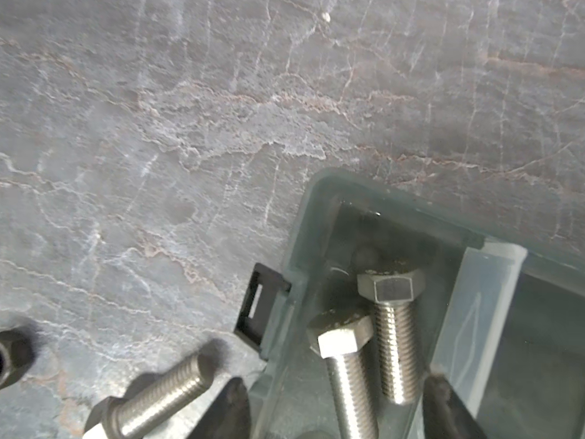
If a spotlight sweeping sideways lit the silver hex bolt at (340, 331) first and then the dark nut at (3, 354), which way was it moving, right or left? left
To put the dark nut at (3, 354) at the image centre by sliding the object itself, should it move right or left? right
